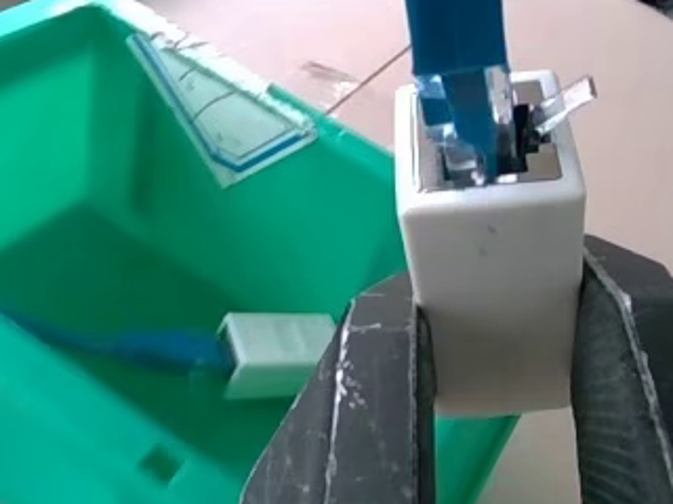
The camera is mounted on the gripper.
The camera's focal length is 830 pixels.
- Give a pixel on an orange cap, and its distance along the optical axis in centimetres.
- I can't spot any orange cap.
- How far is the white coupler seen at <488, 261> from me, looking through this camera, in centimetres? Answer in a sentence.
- It's 8.3 cm away.
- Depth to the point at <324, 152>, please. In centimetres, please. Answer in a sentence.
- It's roughly 24.4 cm from the lens.
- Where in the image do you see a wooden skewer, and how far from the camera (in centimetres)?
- The camera can't see the wooden skewer from here.
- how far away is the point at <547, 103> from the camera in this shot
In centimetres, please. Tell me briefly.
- 8.6 cm.
